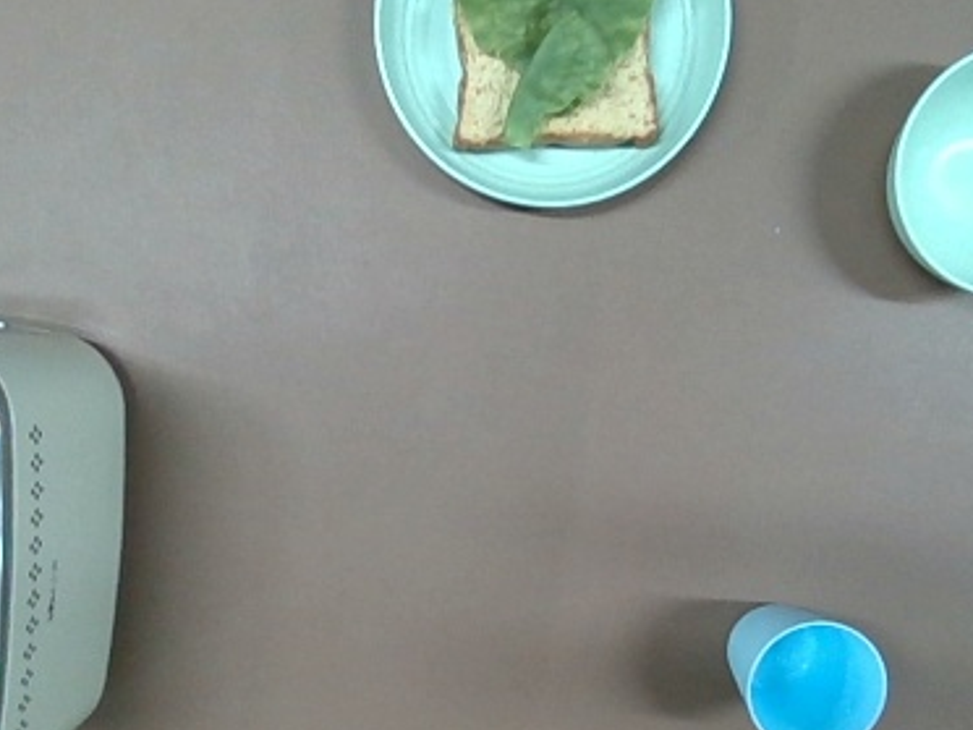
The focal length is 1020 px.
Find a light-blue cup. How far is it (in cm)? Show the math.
Position in the image: (809, 676)
Edge pixels: (736, 680), (885, 680)
Apparent span = 885 - 736 = 149 px
Physical span ≈ 8.1 cm
Distance from the camera = focal length × physical span / apparent span = 1020 × 8.1 / 149 = 55.4 cm
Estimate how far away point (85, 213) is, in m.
0.602
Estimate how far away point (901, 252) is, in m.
0.601
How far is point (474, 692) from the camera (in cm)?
64.4
